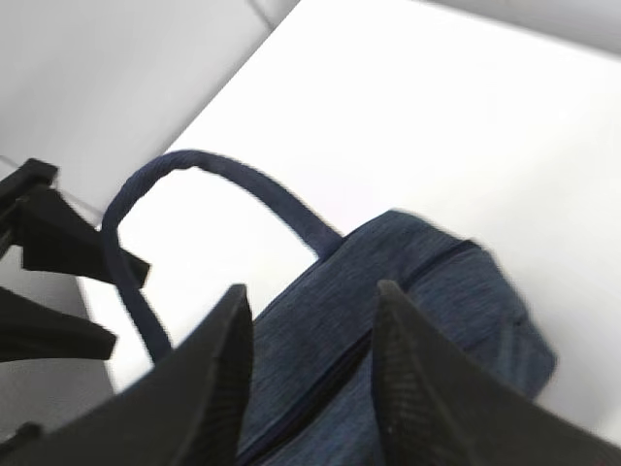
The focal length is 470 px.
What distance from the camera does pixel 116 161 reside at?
0.793m

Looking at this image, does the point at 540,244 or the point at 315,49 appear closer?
the point at 540,244

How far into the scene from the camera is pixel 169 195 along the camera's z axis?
0.752m

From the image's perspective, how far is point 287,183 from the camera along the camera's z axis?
0.631 m

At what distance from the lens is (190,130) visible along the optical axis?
81.8 centimetres

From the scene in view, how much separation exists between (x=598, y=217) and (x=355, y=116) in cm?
31.6

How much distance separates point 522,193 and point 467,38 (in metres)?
0.241

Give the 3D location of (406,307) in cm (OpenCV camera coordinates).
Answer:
(2.0, 2.0, 10.3)

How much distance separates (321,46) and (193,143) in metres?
0.261

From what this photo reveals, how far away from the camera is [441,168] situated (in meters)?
0.523

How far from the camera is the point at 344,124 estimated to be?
63.2 centimetres

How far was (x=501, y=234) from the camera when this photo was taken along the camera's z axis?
455 millimetres

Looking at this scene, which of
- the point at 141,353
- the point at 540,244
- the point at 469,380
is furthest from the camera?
the point at 141,353

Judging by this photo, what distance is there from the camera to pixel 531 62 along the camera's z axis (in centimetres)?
53.1

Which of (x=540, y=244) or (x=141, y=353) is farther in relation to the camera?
(x=141, y=353)

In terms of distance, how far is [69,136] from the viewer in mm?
730

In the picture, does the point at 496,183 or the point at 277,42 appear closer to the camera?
the point at 496,183

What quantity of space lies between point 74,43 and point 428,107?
489mm

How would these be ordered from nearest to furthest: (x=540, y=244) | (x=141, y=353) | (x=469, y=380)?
(x=469, y=380) < (x=540, y=244) < (x=141, y=353)

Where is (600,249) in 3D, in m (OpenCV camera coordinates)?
(0.243, 0.028, 0.405)

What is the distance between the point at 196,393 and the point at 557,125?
1.631 feet

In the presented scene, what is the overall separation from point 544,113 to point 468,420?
0.497 metres

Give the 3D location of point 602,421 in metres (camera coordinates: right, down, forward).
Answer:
(0.210, 0.150, 0.348)
